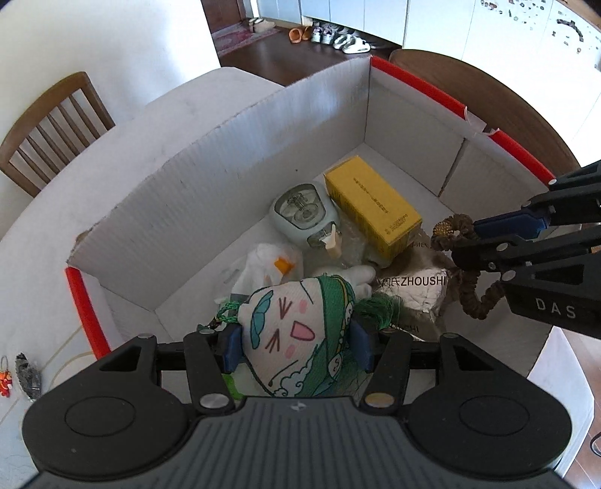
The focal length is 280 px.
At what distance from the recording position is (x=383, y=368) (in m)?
0.075

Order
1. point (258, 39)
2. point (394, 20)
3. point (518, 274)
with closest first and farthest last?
point (518, 274)
point (394, 20)
point (258, 39)

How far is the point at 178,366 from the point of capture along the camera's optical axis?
0.284ft

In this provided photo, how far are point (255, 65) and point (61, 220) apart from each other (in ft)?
6.388

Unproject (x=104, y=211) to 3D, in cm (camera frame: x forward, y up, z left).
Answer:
(28.5, 4.9, 23.8)

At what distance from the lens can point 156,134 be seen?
1.093ft

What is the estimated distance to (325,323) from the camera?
0.424 ft

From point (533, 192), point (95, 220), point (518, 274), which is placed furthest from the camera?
point (95, 220)

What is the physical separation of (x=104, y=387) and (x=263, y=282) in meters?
0.124

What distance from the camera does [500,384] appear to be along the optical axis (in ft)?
0.179

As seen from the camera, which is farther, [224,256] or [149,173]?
[149,173]

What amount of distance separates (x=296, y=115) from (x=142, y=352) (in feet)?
0.611

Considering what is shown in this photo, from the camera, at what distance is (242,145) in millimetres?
183

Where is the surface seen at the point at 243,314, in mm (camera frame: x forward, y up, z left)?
(129, -30, 26)

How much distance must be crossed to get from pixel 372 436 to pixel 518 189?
0.204 m

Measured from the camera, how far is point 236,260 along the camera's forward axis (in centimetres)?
23.7

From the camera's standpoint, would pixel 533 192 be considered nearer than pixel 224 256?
Yes

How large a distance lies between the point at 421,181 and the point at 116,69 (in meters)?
1.105

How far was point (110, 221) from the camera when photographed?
5.63 inches

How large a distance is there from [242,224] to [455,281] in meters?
0.176

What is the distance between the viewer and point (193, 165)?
0.165m

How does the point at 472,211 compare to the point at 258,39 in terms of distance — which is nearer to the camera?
the point at 472,211

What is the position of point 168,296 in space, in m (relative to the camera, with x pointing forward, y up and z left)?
(0.227, -0.039, 0.114)
